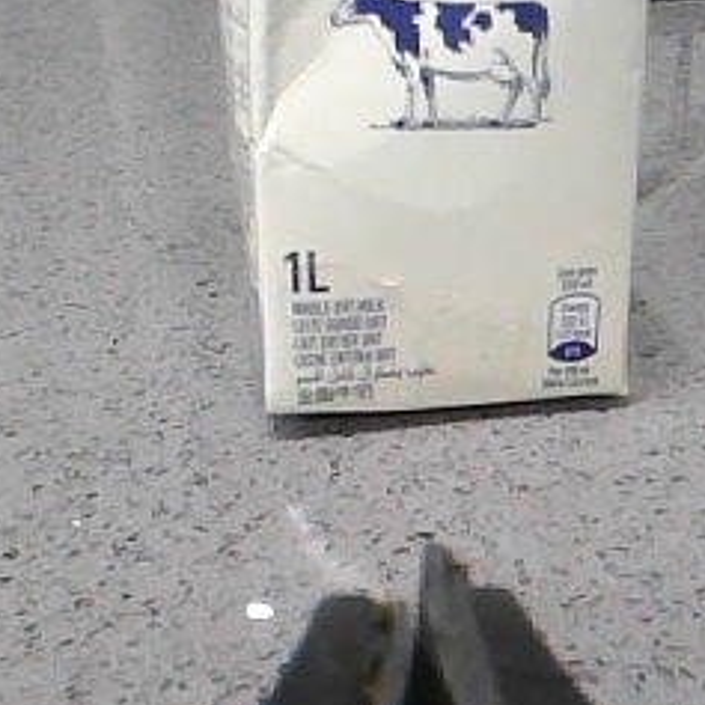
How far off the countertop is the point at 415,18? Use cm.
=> 8.2cm
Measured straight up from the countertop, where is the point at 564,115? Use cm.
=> 6.4cm
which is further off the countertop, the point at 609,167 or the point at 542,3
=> the point at 542,3
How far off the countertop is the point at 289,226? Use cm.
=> 4.6cm
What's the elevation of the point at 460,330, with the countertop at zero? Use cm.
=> 2.2cm
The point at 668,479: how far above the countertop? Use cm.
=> 0.0cm
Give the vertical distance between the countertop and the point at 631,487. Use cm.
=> 0.0cm
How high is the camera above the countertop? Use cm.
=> 14.8cm
